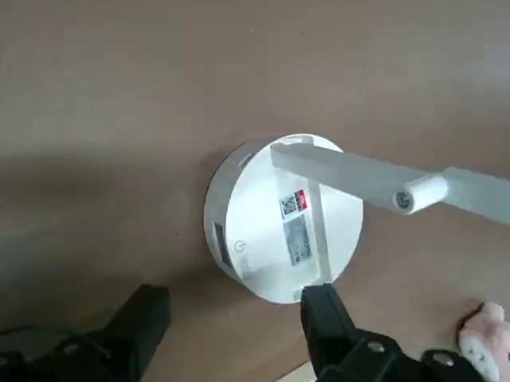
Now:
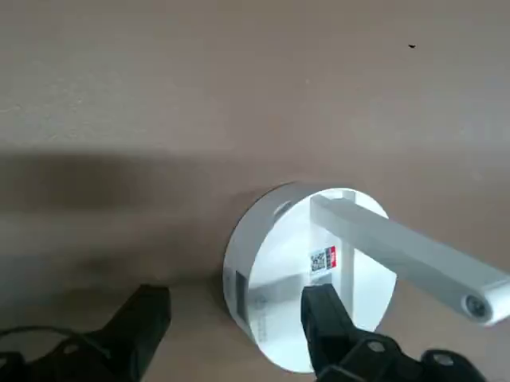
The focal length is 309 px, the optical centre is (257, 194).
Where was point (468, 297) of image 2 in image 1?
[397, 194]
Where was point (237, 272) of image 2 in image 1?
[215, 223]
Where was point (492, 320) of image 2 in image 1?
[415, 208]
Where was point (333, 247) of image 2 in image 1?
[301, 190]
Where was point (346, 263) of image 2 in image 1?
[314, 203]
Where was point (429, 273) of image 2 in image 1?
[368, 183]
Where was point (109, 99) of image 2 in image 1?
[66, 82]
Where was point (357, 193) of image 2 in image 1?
[313, 137]
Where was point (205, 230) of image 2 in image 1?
[180, 192]
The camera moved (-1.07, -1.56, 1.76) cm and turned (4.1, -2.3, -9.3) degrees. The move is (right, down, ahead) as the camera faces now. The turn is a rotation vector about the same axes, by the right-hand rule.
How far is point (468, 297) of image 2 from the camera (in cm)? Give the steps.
Same point in image 1: (397, 194)
Lens distortion: small
Without the rotation = (397, 194) rotated by (-4.1, 2.3, 9.3) degrees = (409, 241)
Shift in x = 409 − 468 = -59 px
Pixels from centre = 409 − 257 = 152 px
Depth = (focal length × move right − pixels from centre × move ahead) / shift = (309 × (-1.07) − 152 × 1.76) / (-59) = (-330.63 − 267.52) / (-59) = -598.15 / (-59) = 10.1 cm
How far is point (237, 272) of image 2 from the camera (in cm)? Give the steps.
Same point in image 1: (215, 223)
Lens distortion: small
Without the rotation = (215, 223) rotated by (-4.1, 2.3, 9.3) degrees = (221, 239)
Shift in y = 239 − 272 = -33 px
Pixels from centre = 239 − 194 = 45 px
Depth = (focal length × move down − pixels from centre × move ahead) / shift = (309 × (-1.56) − 45 × 1.76) / (-33) = (-482.04 − 79.2) / (-33) = -561.24 / (-33) = 17.0 cm
